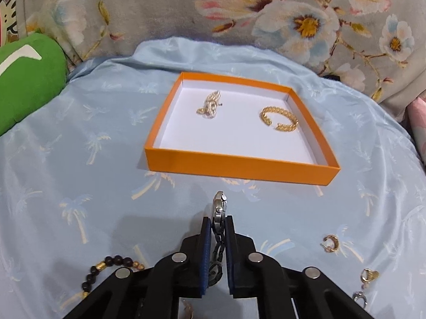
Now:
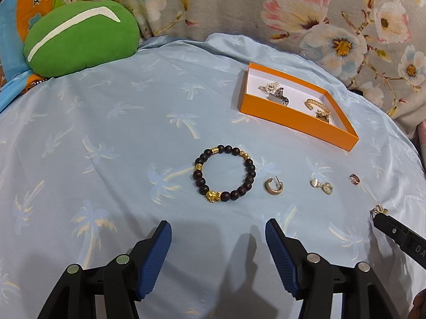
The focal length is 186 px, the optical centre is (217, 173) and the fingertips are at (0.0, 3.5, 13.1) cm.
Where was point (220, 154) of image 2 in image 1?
[109, 267]
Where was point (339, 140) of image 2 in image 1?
[308, 176]
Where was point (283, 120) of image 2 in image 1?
[213, 170]
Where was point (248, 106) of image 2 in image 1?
[156, 163]
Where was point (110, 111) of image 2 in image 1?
[17, 202]
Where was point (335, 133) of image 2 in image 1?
[300, 170]
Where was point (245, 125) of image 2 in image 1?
[153, 196]
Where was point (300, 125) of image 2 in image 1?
[241, 170]
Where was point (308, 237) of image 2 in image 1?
out of view
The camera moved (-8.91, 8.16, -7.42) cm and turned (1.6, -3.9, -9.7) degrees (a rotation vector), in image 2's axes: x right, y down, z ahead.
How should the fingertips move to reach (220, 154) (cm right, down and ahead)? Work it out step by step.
Match in image 1: (109, 267)
Lens distortion: too large to triangulate
Depth by eye ≈ 19.0 cm
Right of the camera = (x - centre x) × depth / focal length = (220 - 217) × 19.0 / 186 = 0.3 cm
Down from the camera = (y - centre y) × depth / focal length = (154 - 173) × 19.0 / 186 = -1.9 cm
Offset = (right, down, depth) - fingertips = (0.3, -1.9, 19.0) - (0.0, 3.5, 13.1) = (0.3, -5.4, 5.9) cm
Is that point where the fingertips would close? no
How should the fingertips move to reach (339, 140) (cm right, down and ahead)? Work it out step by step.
Match in image 1: (308, 176)
Lens distortion: too large to triangulate
Depth by eye ≈ 25.2 cm
Right of the camera ≈ 20.0 cm
Down from the camera ≈ -5.5 cm
Offset = (right, down, depth) - fingertips = (20.0, -5.5, 25.2) - (0.0, 3.5, 13.1) = (20.0, -9.0, 12.1) cm
Is that point where the fingertips would close? no
